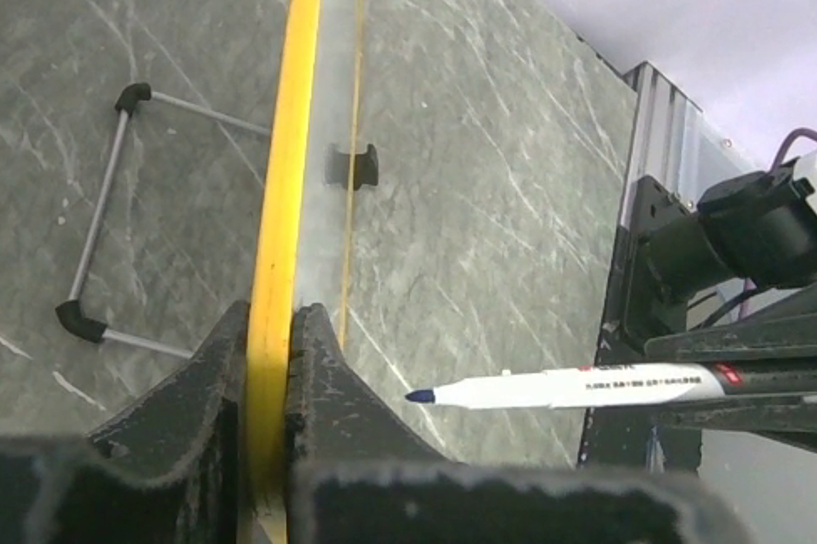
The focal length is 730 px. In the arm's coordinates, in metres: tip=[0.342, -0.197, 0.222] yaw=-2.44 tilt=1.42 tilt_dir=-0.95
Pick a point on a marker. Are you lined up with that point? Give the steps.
Marker: pixel (662, 382)
Going straight down, the gripper lands at: (52, 484)
Offset right in the picture ≈ 0.101 m
Offset up in the picture ≈ -0.001 m
Picture right, in the arm's axes = (cos(yaw), sin(yaw)) = (cos(-2.44), sin(-2.44)) = (-0.764, -0.645)
Picture up, in the arm's axes = (-sin(yaw), cos(yaw)) = (0.645, -0.764)
Move = offset right × picture right + offset up × picture up = 0.101 × (-0.764, -0.645) + (-0.001) × (0.645, -0.764) = (-0.078, -0.064) m
Goal = tip + move = (0.342, -0.197) + (-0.078, -0.064) = (0.264, -0.261) m
Distance to move = √((-0.078)² + (-0.064)²) = 0.101 m
Lined up (within 0.02 m)? 0.101 ≥ 0.02, so no
